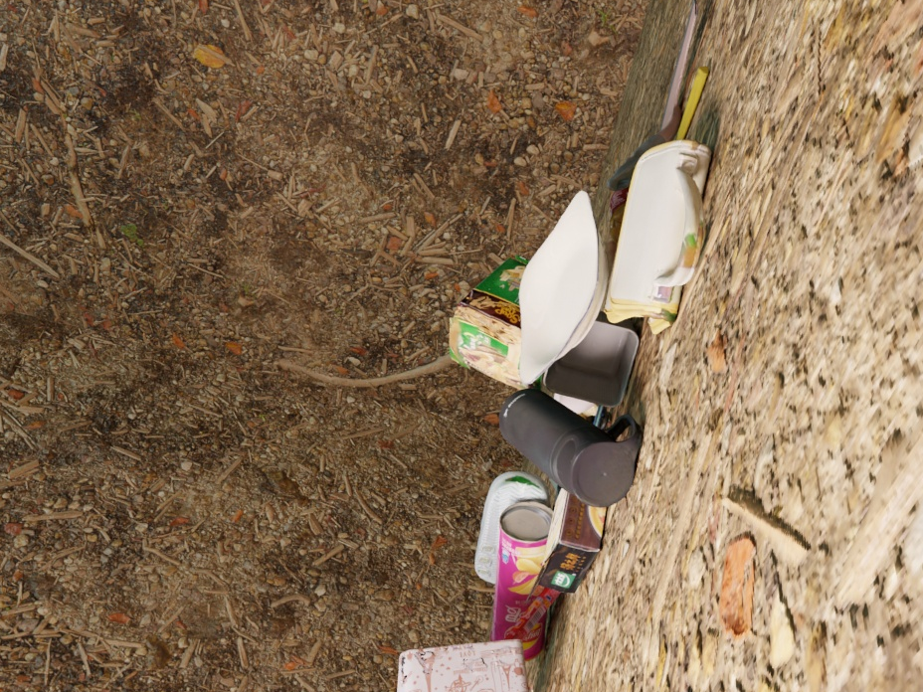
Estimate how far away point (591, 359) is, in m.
0.993
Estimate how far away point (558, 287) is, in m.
0.890
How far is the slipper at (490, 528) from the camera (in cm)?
118.9
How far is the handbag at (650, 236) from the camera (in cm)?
80.0
